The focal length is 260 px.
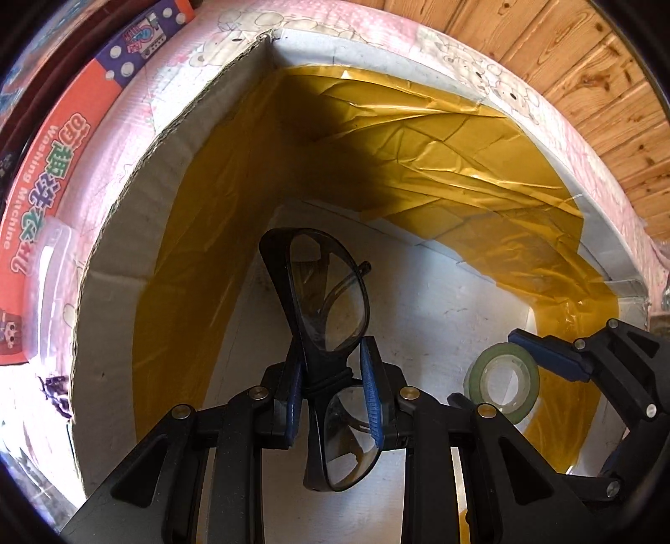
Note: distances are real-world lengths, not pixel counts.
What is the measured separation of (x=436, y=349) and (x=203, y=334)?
142 mm

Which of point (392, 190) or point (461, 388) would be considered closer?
point (392, 190)

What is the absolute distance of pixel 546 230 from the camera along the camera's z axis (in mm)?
83

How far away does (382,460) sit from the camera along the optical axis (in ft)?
0.49

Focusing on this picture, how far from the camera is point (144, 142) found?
0.15m

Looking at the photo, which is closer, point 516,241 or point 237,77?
point 237,77

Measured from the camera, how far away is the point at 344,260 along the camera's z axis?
142 millimetres

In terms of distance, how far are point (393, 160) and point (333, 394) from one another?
0.322ft

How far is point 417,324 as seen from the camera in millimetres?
160

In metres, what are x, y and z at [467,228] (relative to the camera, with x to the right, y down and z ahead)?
(0.070, -0.025, 0.117)

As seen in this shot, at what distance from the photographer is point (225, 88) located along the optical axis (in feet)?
0.14

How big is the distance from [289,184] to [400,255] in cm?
8.2

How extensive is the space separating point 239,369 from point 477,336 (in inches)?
6.49

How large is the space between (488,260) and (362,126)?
117 millimetres

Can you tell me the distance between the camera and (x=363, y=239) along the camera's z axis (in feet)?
0.53

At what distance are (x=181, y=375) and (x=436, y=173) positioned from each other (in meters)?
0.13

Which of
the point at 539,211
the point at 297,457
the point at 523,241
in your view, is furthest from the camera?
the point at 297,457

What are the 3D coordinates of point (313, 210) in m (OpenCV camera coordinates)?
(-0.012, -0.042, 0.159)

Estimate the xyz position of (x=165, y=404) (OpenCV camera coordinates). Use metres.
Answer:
(-0.064, 0.049, 0.075)

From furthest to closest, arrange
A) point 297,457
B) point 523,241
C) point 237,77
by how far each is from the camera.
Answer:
point 297,457 > point 523,241 > point 237,77

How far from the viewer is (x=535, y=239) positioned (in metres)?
0.09

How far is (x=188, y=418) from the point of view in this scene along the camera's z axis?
62 millimetres
